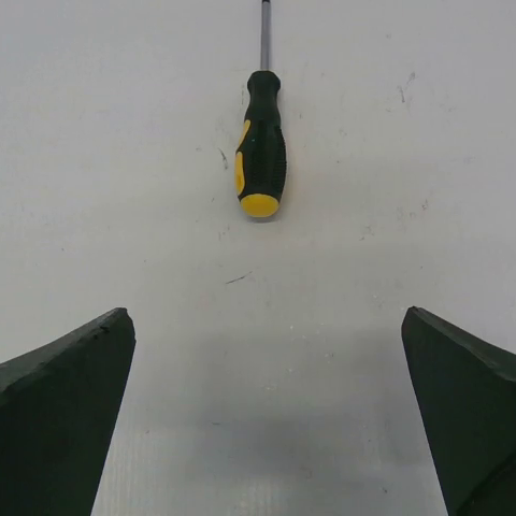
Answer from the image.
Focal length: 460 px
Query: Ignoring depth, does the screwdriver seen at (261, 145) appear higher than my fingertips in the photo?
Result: Yes.
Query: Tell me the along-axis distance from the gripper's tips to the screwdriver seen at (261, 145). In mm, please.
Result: 102 mm.
